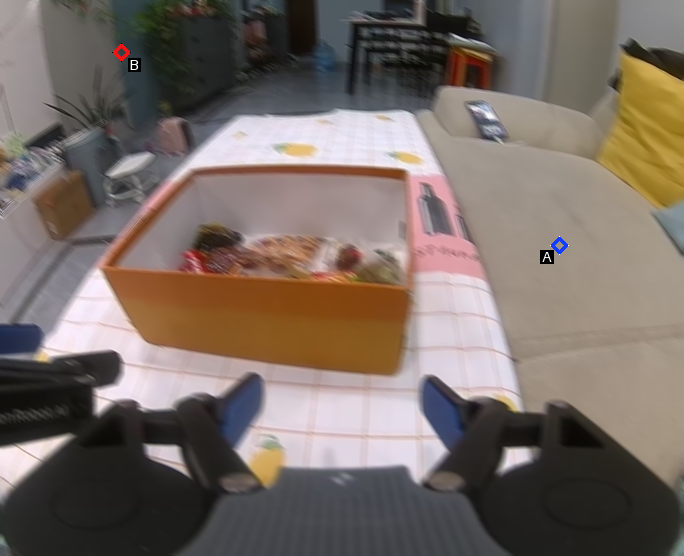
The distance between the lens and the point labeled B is 187.0cm.
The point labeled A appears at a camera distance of 48.7cm.
